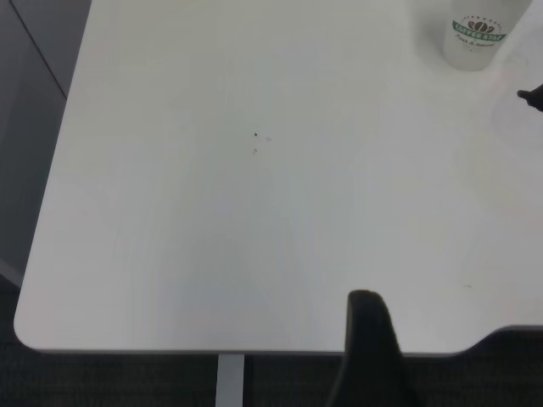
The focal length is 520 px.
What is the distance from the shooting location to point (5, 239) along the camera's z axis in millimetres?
884

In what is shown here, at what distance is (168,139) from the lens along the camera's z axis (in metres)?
0.571

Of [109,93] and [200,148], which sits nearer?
[200,148]

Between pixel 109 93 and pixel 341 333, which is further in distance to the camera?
pixel 109 93

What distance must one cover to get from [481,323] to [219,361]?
92.0 centimetres

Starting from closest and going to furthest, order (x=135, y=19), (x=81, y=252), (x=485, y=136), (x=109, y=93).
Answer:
(x=81, y=252) < (x=485, y=136) < (x=109, y=93) < (x=135, y=19)

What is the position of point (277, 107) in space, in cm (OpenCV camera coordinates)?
(0.1, -11.6, 58.9)

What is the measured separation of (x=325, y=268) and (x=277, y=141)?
0.156m

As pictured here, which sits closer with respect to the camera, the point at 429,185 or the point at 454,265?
the point at 454,265

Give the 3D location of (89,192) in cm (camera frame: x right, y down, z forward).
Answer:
(-19.4, -1.7, 54.1)

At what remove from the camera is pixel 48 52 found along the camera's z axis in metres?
1.093

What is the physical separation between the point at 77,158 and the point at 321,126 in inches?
10.49

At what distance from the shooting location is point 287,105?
0.589m

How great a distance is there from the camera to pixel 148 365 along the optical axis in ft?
4.402

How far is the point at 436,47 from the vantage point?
2.048 feet

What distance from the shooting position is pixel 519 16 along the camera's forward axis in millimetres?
522

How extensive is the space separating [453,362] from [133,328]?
1.041m

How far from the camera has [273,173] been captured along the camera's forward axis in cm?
54.7

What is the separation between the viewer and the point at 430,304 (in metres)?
0.476

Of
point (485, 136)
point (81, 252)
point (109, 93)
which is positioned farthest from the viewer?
point (109, 93)

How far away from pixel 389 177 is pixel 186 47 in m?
0.296

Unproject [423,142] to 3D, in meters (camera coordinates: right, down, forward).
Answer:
(0.157, -0.072, 0.560)

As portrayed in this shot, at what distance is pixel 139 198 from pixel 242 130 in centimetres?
13.4
